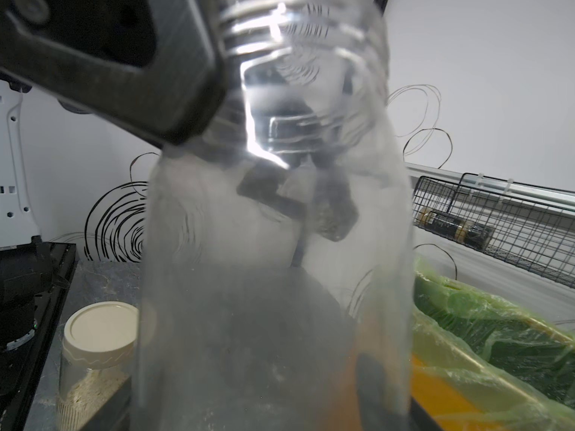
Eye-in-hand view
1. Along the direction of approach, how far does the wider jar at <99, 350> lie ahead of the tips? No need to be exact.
11 centimeters.
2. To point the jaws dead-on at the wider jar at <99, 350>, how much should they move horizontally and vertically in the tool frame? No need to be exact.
17 centimeters to the left; 14 centimeters down.
